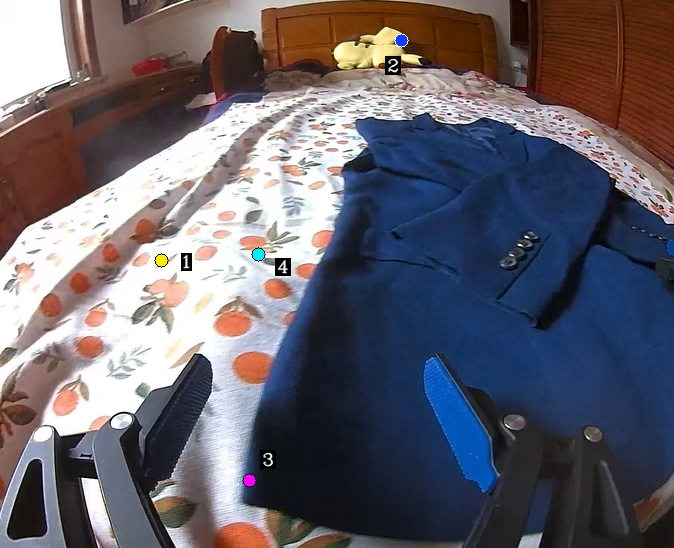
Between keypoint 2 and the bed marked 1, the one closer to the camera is the bed marked 1.
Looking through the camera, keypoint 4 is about 10.0 inches away.
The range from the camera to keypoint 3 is 3.5 inches.
